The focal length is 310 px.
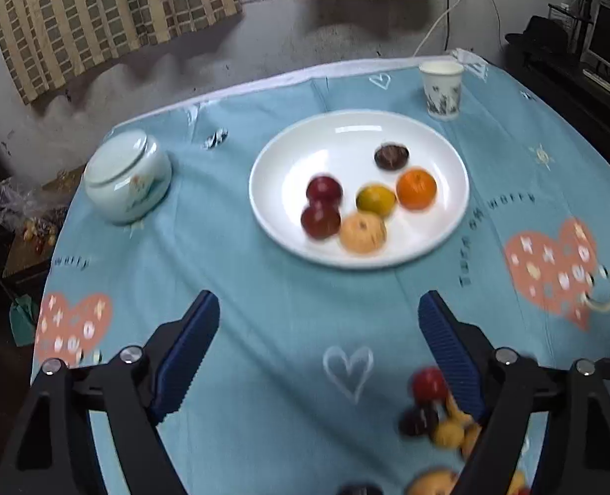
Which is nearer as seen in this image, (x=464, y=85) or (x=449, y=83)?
(x=449, y=83)

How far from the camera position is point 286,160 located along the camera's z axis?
383mm

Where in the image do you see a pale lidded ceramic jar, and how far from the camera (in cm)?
[127,176], 33.2 cm

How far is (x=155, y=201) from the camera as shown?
0.374 meters

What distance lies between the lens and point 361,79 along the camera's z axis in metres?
0.499

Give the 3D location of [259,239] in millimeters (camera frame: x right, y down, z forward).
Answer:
(-50, -9, 334)

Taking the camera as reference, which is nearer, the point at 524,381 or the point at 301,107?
the point at 524,381

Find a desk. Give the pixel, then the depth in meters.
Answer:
[267, 417], 0.229 meters

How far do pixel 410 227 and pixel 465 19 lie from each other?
1.102 m

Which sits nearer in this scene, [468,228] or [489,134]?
[468,228]

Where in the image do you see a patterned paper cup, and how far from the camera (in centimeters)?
(441, 89), 37.4 centimeters

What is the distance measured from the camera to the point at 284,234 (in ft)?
1.008

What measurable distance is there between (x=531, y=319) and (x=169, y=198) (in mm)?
460

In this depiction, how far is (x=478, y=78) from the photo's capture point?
0.469m

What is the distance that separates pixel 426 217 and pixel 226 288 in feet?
0.739

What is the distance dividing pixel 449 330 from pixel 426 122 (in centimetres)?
41.7

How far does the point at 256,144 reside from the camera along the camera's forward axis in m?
0.429

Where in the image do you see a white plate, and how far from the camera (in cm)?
(436, 160), 34.9 cm

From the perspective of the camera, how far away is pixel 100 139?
3.164 ft

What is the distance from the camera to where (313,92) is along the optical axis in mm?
487

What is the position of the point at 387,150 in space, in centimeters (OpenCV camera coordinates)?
(10.1, -11.7, 35.2)
